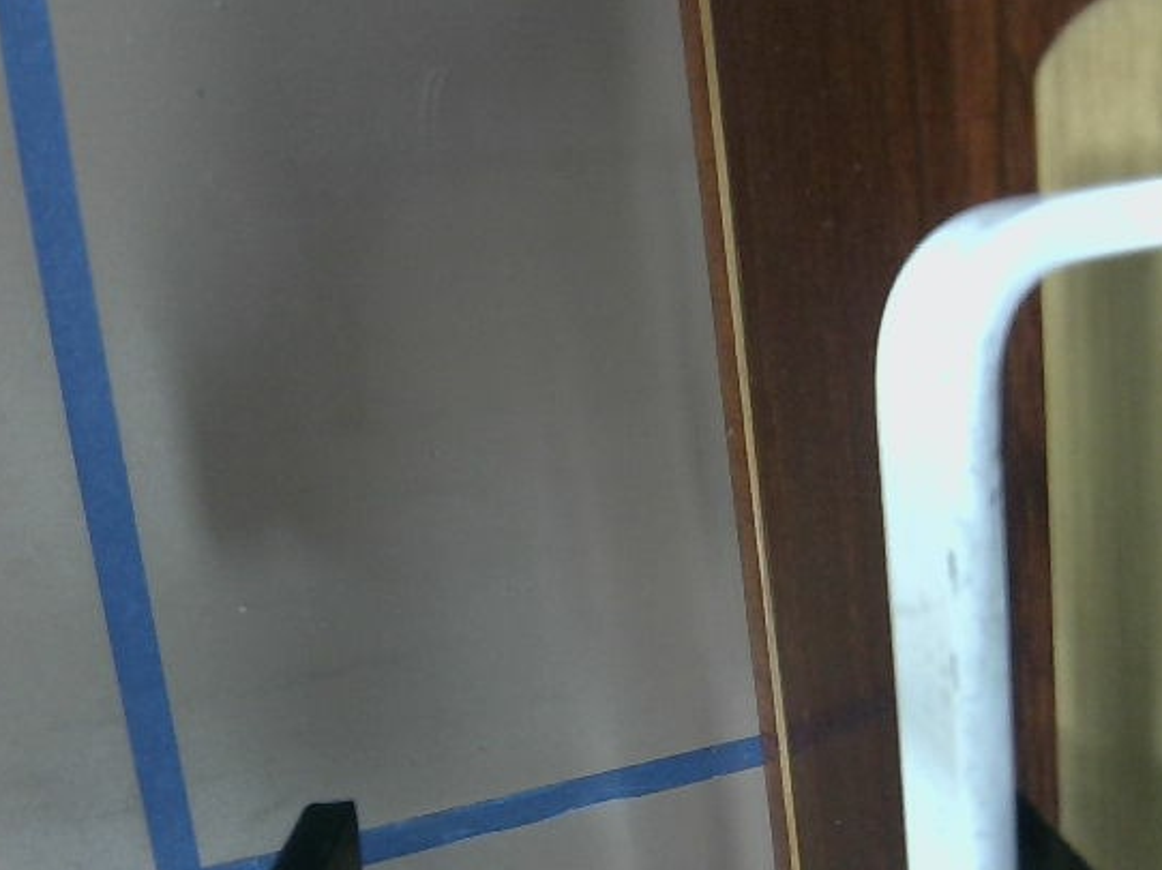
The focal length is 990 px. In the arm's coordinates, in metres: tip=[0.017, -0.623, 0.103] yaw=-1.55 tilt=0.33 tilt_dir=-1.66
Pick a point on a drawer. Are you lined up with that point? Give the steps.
Drawer: at (897, 481)
Spot straight below the gripper: (498, 626)
Gap right in the picture ≈ 0.015 m
Gap up in the picture ≈ 0.061 m
Picture right, in the arm's axes = (cos(yaw), sin(yaw)) = (cos(-1.55), sin(-1.55)) = (0.021, -1.000)
Picture up, in the arm's axes = (-sin(yaw), cos(yaw)) = (1.000, 0.021)
Move = gap right * picture right + gap up * picture up = 0.015 * (0.021, -1.000) + 0.061 * (1.000, 0.021) = (0.061, -0.014) m
Goal = tip + move = (0.017, -0.623) + (0.061, -0.014) = (0.078, -0.637) m
Length of the move = sqrt(0.061^2 + (-0.014)^2) = 0.063 m
Lined up (within 0.02 m)? 0.063 >= 0.02, so no
